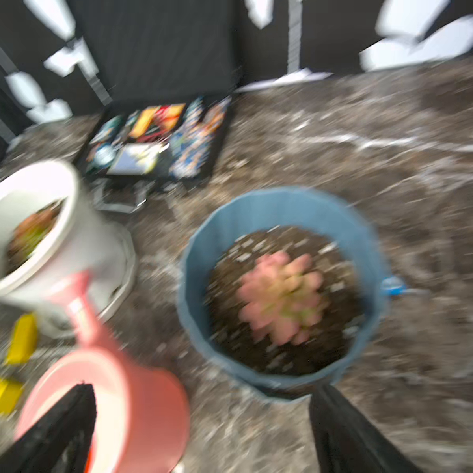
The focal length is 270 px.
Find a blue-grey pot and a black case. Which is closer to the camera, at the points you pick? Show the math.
Blue-grey pot: at (308, 209), depth ≈ 21.6 cm
Black case: at (161, 45), depth ≈ 46.2 cm
Depths: 21.6 < 46.2
Closer to the camera: blue-grey pot
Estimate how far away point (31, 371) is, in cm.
36.2
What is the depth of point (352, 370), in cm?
24.6
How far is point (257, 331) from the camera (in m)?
0.208
